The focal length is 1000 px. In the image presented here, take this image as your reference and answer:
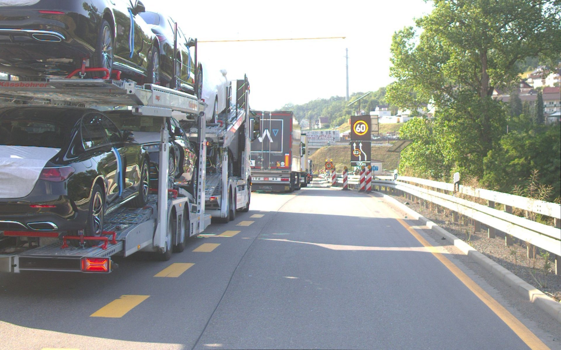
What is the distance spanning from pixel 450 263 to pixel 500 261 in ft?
2.64

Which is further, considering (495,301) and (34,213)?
(495,301)

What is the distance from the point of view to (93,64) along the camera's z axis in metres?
10.4

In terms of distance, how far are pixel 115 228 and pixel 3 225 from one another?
140 centimetres

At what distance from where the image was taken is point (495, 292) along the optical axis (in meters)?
11.5

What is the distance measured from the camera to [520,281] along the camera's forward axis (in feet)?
39.0

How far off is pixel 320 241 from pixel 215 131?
162 inches

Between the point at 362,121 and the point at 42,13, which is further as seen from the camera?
the point at 362,121

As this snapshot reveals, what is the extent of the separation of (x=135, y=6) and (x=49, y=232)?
3880mm

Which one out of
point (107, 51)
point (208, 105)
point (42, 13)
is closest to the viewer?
point (42, 13)

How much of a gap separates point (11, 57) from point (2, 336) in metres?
3.69

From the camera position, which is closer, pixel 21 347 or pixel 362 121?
pixel 21 347

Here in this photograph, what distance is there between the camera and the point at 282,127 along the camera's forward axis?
49.2 m

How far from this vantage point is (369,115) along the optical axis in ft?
220

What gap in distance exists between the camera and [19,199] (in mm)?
9704

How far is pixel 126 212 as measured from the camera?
13437 millimetres

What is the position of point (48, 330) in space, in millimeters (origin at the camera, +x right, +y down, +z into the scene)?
(-2004, 1379, 8734)

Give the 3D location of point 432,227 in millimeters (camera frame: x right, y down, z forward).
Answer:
(3474, 1253, 22564)

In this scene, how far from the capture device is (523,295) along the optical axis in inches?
444

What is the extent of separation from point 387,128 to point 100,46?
193ft

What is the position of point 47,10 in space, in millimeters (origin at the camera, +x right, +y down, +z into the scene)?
(-2218, -1535, 9608)

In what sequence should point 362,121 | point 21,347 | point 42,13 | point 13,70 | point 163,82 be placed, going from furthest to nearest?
1. point 362,121
2. point 163,82
3. point 13,70
4. point 42,13
5. point 21,347

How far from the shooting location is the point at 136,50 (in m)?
12.1
